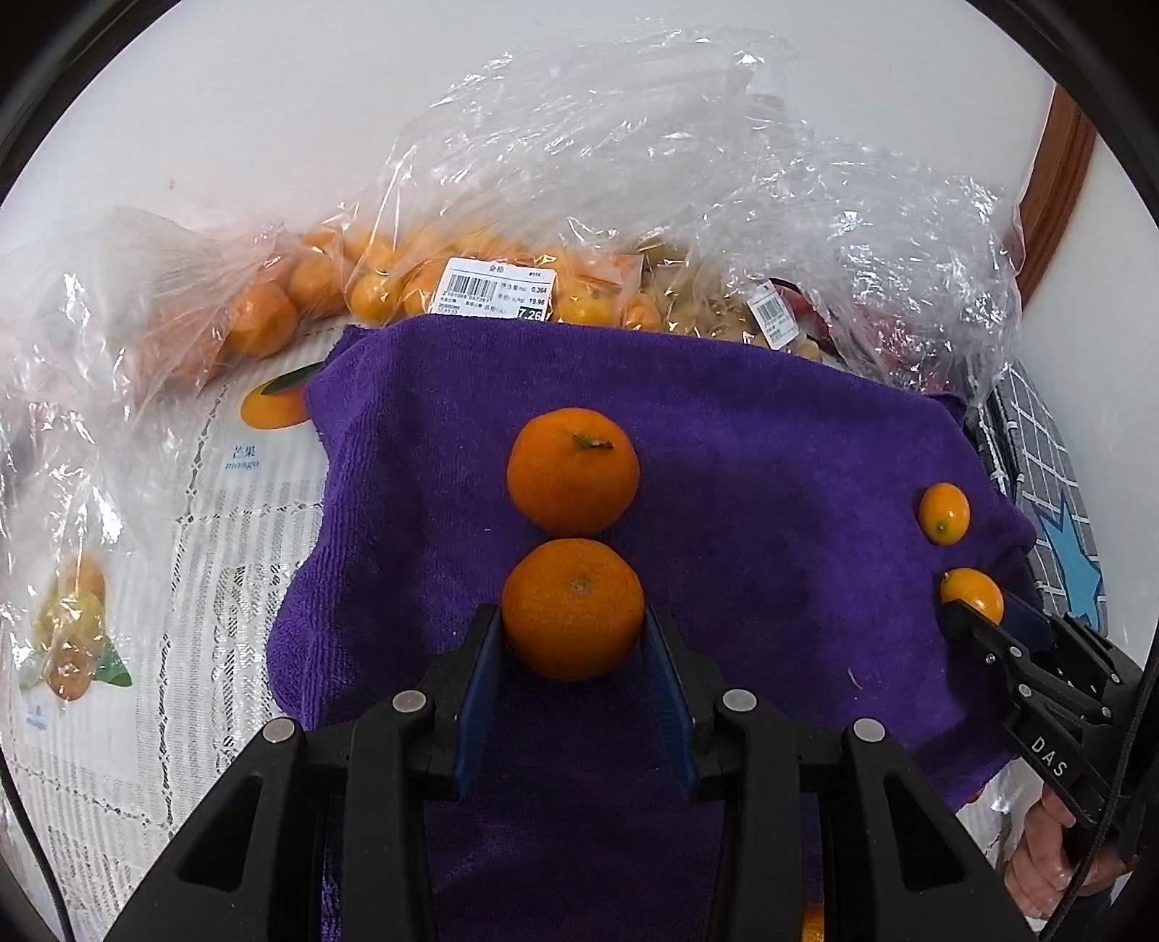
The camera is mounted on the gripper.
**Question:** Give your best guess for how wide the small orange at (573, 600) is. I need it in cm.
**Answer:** Around 3.8 cm

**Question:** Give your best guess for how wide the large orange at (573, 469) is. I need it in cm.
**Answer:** Around 4.1 cm

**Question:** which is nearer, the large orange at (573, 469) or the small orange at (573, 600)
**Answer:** The small orange

